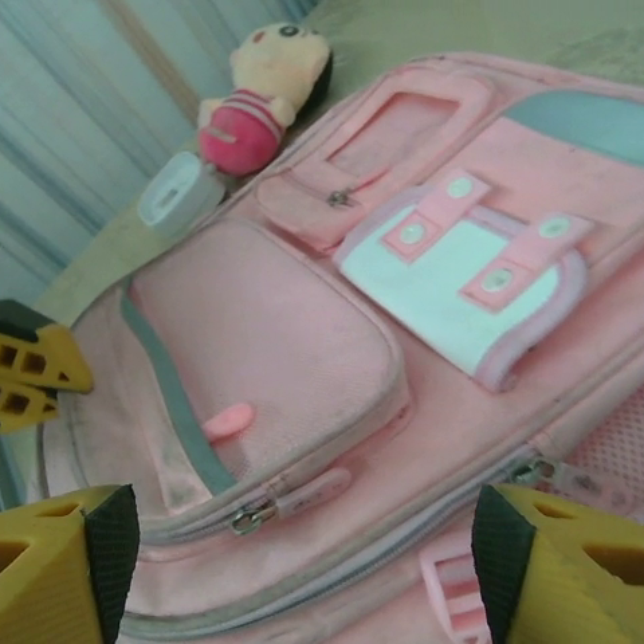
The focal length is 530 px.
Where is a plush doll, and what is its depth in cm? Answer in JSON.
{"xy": [282, 66], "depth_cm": 53.0}
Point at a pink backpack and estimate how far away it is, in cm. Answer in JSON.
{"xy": [425, 311], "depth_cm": 23.1}
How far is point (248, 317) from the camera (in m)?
0.27
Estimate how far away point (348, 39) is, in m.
0.65
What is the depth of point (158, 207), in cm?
57.2
